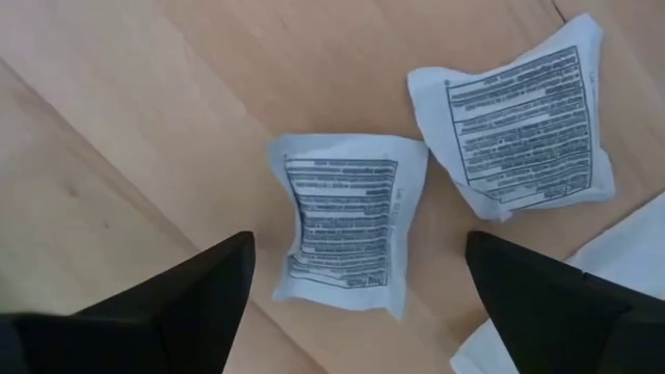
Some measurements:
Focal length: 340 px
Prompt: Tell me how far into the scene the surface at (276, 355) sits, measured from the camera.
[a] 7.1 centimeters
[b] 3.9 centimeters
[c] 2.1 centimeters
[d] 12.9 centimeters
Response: d

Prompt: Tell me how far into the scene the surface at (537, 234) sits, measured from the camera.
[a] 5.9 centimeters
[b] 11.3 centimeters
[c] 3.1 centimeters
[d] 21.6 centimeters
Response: b

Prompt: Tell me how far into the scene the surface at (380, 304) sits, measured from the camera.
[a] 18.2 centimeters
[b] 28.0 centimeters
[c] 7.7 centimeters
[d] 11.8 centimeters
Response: d

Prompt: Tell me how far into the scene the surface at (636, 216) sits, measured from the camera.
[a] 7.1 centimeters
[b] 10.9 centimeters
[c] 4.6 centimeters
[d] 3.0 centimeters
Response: b

